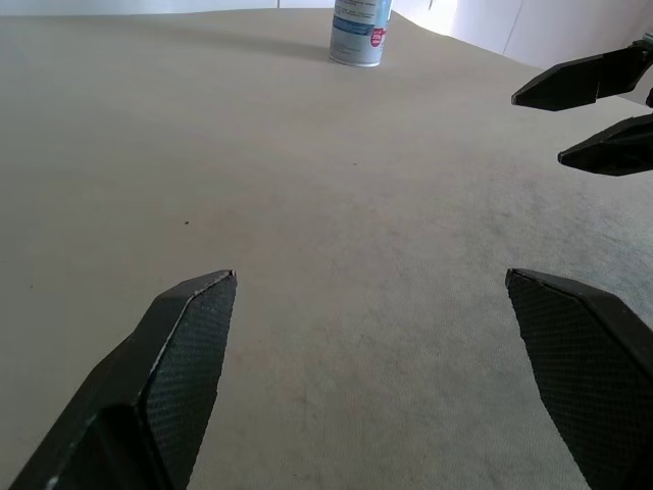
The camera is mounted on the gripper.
relative depth the spot at pixel (344, 37) wrt the spot at pixel (584, 313): 390 millimeters
farther object (the spot at pixel (556, 254) | the spot at pixel (303, 305)): the spot at pixel (556, 254)
dist the spot at pixel (632, 225) to the spot at pixel (303, 305): 258 millimeters
